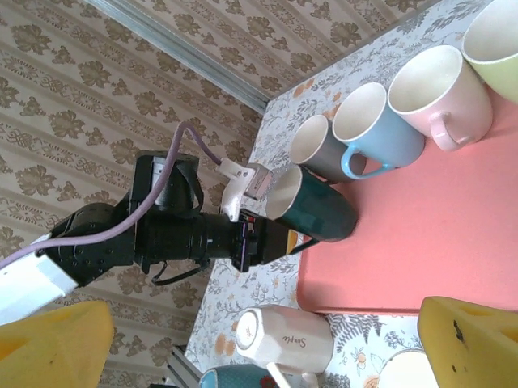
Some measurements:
If a plate must go to the left of both the blue mug seen at column 366, row 103 and the pink mug seen at column 450, row 105 in the image, which one must it go beside, the pink mug seen at column 450, row 105 or the blue mug seen at column 366, row 103? The blue mug.
Project the centers of the blue mug seen at column 366, row 103 and the pink mug seen at column 450, row 105 onto the image's horizontal axis. Which end of the resulting interval, right or left, comes from the pink mug seen at column 450, row 105? Right.
On a centred gripper, which side is a bumper pad against the pink tray seen at column 435, row 234 least needed, right or left? Left.
